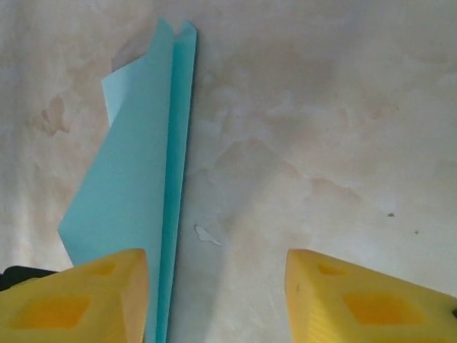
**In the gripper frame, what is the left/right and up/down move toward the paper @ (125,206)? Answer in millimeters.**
left: 38; down: 34

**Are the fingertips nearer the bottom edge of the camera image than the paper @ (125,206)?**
yes

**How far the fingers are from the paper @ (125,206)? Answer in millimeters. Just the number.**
84

